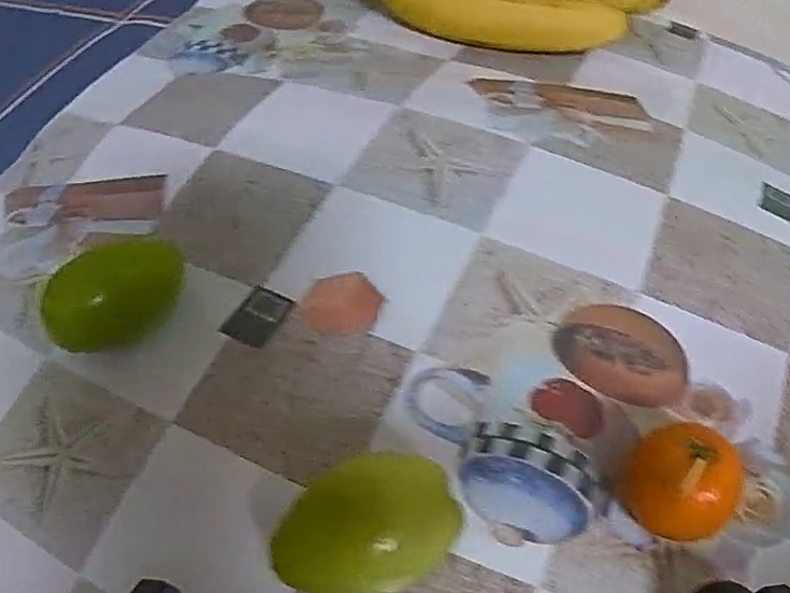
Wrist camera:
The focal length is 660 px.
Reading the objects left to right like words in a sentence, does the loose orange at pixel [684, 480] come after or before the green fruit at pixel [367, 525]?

After.

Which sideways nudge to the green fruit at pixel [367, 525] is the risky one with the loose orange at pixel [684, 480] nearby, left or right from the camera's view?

Right.

